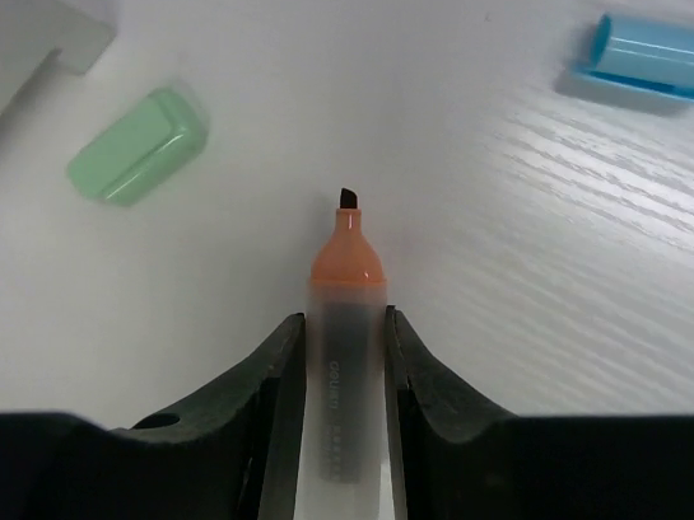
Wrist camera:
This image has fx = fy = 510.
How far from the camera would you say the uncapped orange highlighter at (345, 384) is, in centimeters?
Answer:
About 14.4 cm from the camera.
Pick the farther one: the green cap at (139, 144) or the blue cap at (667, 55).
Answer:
That would be the green cap.
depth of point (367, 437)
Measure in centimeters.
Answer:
That's 14.7 cm.
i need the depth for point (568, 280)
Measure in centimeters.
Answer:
The depth is 15.6 cm.
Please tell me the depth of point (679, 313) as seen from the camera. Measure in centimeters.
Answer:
Its depth is about 15.1 cm.
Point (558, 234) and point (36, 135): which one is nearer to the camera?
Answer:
I'd say point (558, 234).
